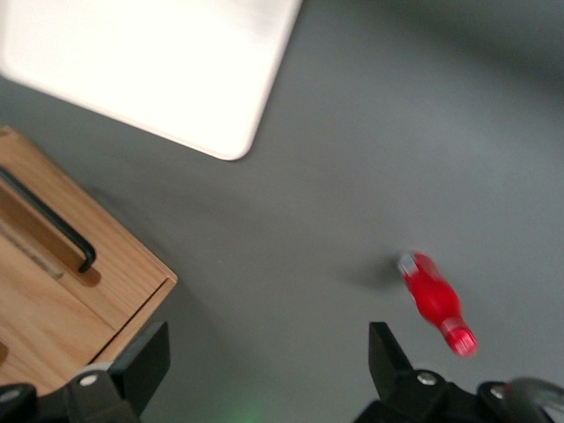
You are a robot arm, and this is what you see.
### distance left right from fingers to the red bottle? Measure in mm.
right 186

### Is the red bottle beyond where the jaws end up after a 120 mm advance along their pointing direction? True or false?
true

